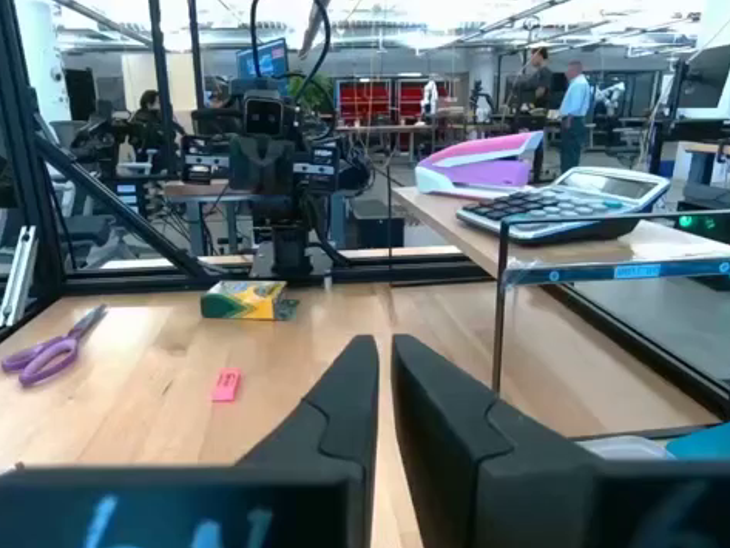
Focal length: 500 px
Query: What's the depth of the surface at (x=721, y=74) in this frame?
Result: about 1.261 metres
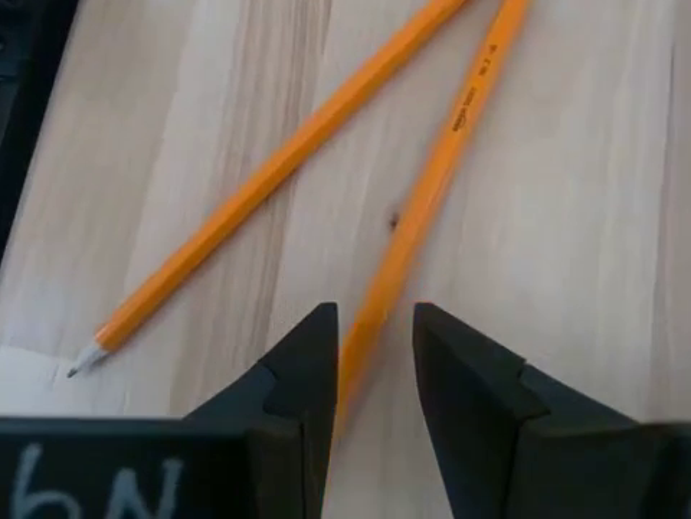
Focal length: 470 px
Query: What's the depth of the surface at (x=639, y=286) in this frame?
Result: about 0.114 metres
